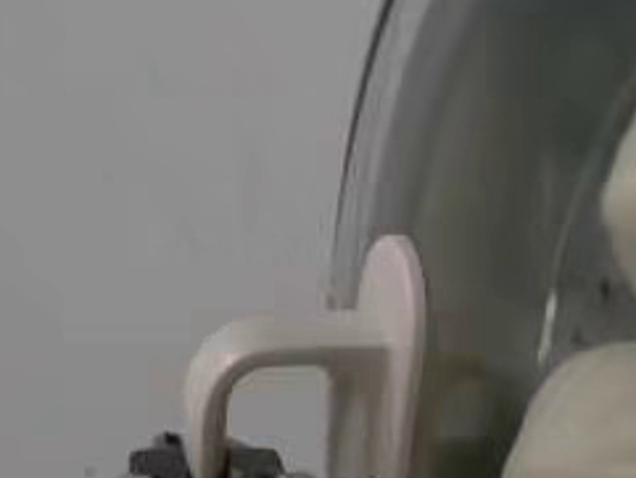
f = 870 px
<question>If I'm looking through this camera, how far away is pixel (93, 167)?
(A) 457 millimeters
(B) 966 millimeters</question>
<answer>(A) 457 millimeters</answer>
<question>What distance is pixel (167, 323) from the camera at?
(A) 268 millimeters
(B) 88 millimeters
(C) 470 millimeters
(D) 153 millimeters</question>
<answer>(C) 470 millimeters</answer>
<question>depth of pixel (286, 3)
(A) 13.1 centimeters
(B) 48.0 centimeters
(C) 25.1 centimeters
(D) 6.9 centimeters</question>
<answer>(B) 48.0 centimeters</answer>
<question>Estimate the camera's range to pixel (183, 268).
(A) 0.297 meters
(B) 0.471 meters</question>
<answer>(B) 0.471 meters</answer>
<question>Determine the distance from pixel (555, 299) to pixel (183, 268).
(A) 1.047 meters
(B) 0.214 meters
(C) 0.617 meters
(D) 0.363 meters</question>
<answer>(B) 0.214 meters</answer>
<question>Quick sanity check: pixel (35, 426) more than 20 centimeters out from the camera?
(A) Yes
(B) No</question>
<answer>(A) Yes</answer>
